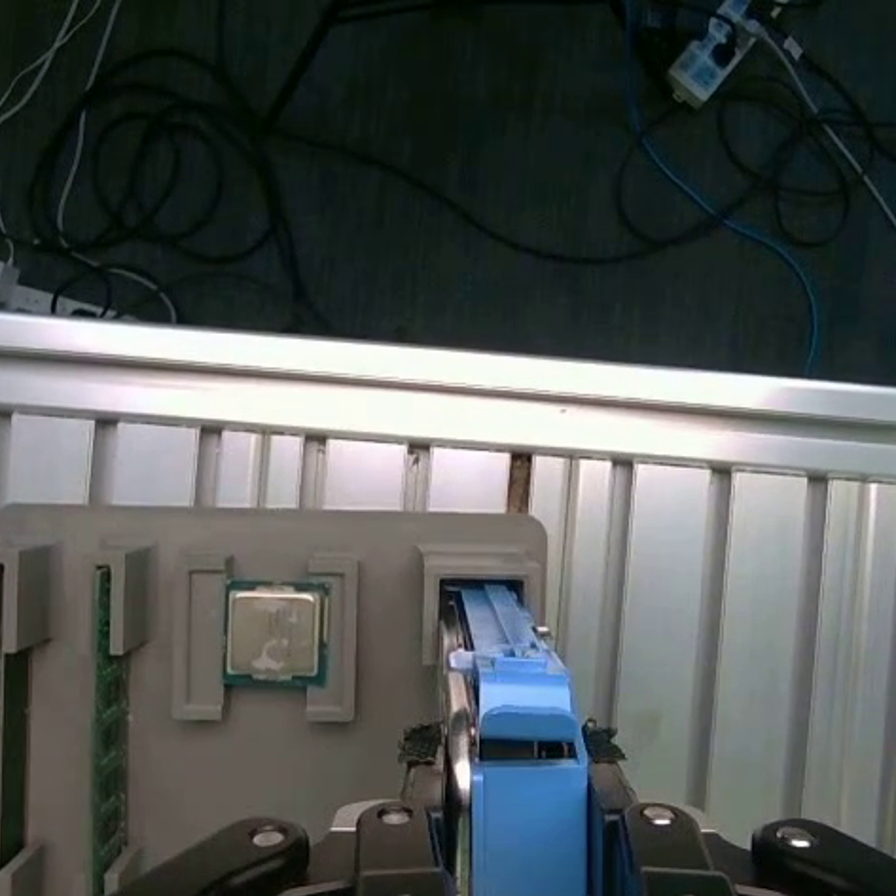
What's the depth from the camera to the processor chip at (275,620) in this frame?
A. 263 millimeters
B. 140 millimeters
A.
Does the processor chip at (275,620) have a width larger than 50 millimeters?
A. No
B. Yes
A.
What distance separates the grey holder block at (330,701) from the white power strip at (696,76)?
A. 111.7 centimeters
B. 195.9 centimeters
A.
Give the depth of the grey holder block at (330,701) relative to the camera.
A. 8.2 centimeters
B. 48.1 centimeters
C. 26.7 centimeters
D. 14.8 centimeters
C.
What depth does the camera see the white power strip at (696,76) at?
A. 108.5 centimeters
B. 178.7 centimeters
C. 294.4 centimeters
A.
